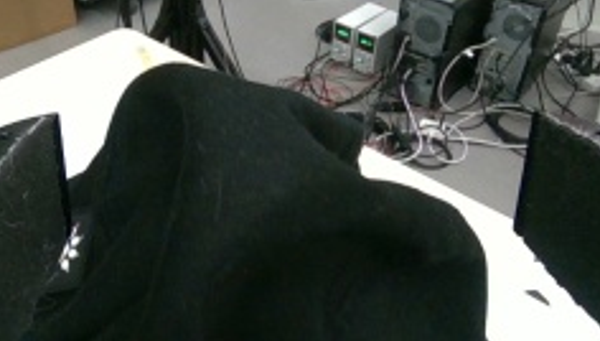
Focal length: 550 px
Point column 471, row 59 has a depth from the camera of 1.76m.
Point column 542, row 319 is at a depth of 0.45m.
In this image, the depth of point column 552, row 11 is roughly 1.66m.
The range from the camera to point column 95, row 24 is 2.06m.
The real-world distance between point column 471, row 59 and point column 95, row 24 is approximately 1.38m.
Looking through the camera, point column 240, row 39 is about 2.08m away.
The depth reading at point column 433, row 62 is 1.66m.
